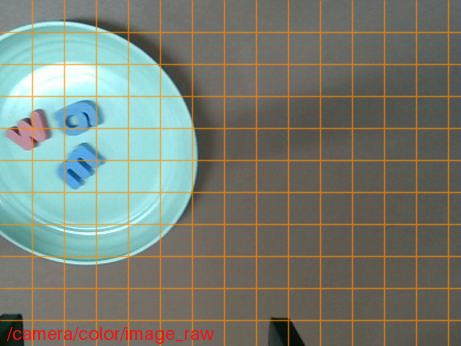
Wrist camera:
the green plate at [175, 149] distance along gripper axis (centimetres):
17
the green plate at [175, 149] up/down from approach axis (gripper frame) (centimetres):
7 up
